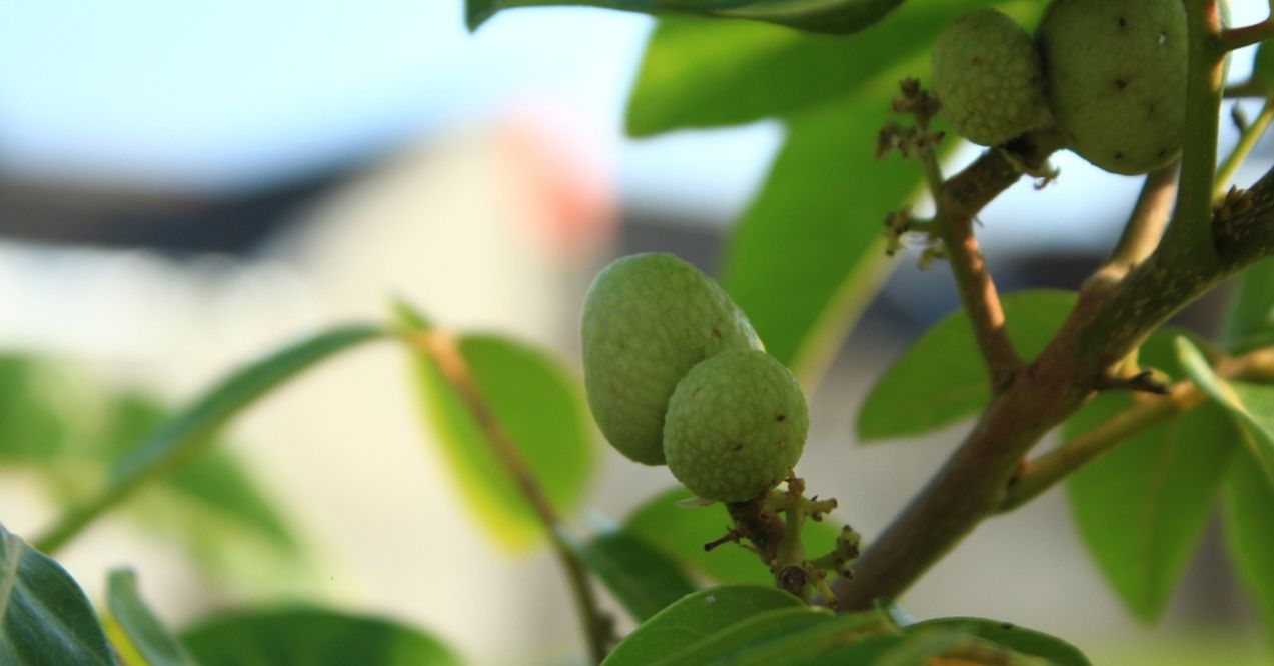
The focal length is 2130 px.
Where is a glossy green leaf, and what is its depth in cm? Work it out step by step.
Pixel: (206, 423)
Opposite edges: (38, 540), (372, 326)
Span in pixels = sqrt((372 - 38)**2 + (540 - 326)**2) = 397 px
Physical span ~ 7.2 cm
Distance = focal length * physical span / span in pixels = 2130 * 7.2 / 397 = 38.6 cm
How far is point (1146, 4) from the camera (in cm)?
28.5
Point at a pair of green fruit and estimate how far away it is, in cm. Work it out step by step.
Pixel: (689, 381)
Opposite edges: (598, 274), (775, 483)
Span in pixels = sqrt((775 - 598)**2 + (483 - 274)**2) = 274 px
Physical span ~ 3.7 cm
Distance = focal length * physical span / span in pixels = 2130 * 3.7 / 274 = 28.8 cm
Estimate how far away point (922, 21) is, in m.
0.37
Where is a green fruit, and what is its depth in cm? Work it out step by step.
Pixel: (650, 344)
Opposite edges: (611, 443), (683, 262)
Span in pixels = sqrt((683 - 611)**2 + (443 - 262)**2) = 195 px
Physical span ~ 2.7 cm
Distance = focal length * physical span / span in pixels = 2130 * 2.7 / 195 = 29.5 cm
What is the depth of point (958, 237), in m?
0.30
